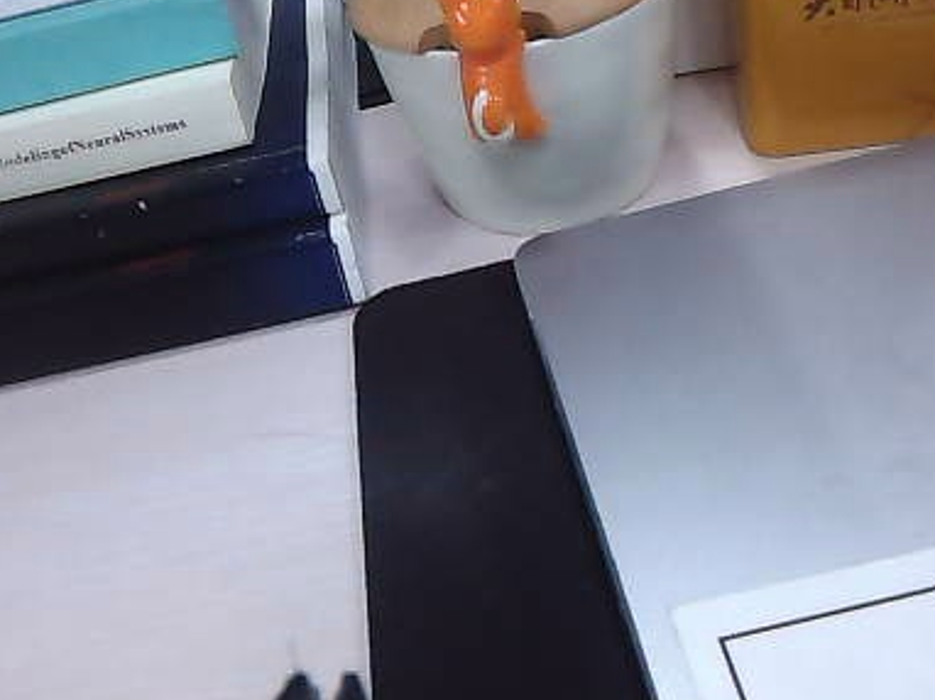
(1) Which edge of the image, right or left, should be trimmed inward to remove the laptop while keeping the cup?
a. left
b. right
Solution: b
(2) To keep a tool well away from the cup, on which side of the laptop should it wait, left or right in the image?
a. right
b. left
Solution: a
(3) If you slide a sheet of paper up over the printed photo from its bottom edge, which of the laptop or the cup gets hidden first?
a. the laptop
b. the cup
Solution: a
